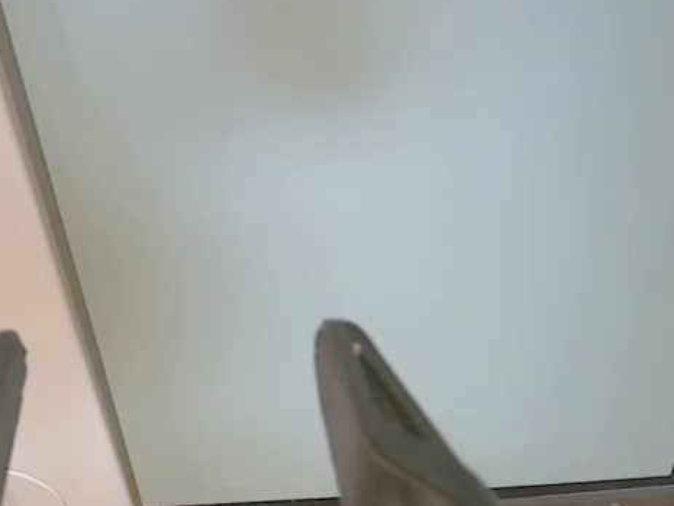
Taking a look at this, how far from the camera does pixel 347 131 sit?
0.410 m

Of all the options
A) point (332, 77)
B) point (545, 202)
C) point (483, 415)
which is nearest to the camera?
point (332, 77)

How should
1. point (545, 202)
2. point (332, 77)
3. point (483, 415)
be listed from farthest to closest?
point (483, 415)
point (545, 202)
point (332, 77)

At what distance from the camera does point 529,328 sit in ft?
1.681

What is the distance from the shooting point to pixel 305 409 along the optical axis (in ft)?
1.734

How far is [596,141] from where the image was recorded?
0.440 m

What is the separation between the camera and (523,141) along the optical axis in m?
0.432

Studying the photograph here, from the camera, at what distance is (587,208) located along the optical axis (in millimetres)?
464

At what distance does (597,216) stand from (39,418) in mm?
404

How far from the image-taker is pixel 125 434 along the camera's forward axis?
1.701 ft

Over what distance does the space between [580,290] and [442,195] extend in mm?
123

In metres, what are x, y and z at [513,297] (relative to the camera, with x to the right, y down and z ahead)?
(0.110, 0.030, 0.494)

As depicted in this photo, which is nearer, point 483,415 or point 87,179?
point 87,179

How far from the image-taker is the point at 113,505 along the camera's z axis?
565 millimetres

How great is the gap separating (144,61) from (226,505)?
0.386 m

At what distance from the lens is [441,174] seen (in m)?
0.435

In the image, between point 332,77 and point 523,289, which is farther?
point 523,289

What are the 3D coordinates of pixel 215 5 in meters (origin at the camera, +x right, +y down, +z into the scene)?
(-0.062, -0.127, 0.358)

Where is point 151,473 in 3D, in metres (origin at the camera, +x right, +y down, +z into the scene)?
(-0.147, 0.178, 0.548)

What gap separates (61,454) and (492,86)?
40.3 centimetres

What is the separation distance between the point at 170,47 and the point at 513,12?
17.7cm

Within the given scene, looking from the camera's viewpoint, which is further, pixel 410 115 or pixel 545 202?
pixel 545 202

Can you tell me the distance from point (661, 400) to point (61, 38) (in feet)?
1.586
